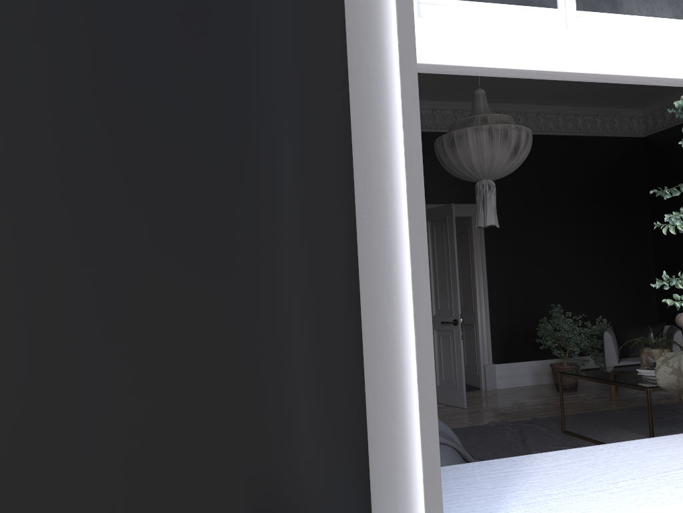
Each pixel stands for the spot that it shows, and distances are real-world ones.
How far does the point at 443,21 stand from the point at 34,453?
1.15 metres

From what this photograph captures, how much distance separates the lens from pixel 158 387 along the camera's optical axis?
1.06 m

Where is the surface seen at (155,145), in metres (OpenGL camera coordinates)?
(-0.34, 0.23, -1.09)

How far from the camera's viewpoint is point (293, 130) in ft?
3.79

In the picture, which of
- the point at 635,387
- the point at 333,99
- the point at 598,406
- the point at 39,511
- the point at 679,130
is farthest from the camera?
the point at 679,130

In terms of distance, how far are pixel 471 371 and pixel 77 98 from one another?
7812 mm

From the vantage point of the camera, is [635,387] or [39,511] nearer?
[39,511]

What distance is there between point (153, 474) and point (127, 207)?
0.48 metres

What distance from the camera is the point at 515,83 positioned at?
7431mm

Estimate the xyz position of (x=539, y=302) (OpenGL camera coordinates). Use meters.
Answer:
(2.79, -0.48, -8.31)

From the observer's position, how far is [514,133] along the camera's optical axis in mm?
4512

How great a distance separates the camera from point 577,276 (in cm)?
850

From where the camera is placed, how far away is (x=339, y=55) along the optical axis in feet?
3.91

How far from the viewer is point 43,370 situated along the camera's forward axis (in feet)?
3.33

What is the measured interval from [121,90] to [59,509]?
742mm

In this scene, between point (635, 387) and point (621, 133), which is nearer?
point (635, 387)

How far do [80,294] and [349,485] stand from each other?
61 cm

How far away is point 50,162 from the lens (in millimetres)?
1037

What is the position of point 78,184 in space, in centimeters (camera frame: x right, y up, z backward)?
(-47, 15, -105)

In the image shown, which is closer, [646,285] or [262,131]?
[262,131]

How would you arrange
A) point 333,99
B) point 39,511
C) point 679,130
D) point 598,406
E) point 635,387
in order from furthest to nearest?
1. point 679,130
2. point 598,406
3. point 635,387
4. point 333,99
5. point 39,511

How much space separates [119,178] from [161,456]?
19.8 inches

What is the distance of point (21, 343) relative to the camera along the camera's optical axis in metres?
1.01
